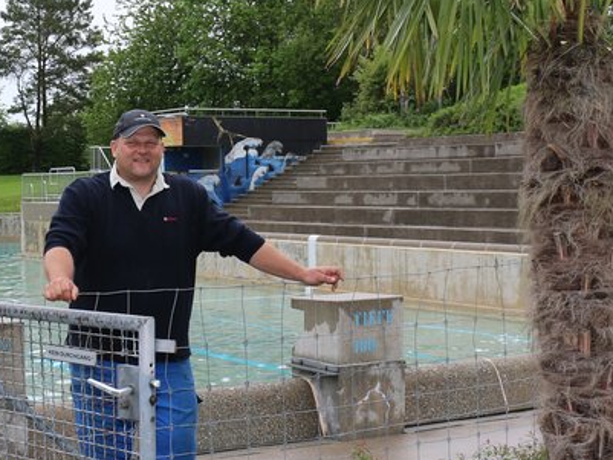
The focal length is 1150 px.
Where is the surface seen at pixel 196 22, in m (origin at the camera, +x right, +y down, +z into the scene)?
(-5.43, -10.27, 56.15)

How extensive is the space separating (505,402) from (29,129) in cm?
6774

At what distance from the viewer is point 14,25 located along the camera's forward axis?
76.8 meters

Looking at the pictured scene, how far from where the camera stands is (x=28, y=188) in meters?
38.1

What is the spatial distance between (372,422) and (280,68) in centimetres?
4737

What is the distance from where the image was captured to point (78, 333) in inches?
164

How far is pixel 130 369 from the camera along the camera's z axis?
11.8 ft

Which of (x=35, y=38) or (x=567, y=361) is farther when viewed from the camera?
(x=35, y=38)

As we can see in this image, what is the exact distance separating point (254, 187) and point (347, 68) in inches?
1241

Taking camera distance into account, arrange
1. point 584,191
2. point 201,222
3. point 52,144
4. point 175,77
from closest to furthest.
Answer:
point 584,191, point 201,222, point 175,77, point 52,144

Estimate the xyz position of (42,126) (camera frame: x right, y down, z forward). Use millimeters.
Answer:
(-17382, -6844, 73908)

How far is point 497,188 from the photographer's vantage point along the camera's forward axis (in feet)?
82.4

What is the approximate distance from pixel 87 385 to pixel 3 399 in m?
0.31

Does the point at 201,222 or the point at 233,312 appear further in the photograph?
the point at 233,312

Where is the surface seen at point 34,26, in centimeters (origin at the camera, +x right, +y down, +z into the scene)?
(-1861, -1396, 7669)

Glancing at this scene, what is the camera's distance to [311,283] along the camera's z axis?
181 inches

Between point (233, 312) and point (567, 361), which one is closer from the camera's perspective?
point (567, 361)

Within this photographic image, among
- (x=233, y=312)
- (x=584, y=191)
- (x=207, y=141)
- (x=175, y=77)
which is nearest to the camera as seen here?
(x=584, y=191)

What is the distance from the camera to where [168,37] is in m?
57.8

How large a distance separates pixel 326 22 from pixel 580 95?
49.4 m

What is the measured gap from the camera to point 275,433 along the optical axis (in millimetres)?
7460

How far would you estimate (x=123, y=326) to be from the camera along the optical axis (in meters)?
3.60

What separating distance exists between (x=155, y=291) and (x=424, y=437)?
148 inches
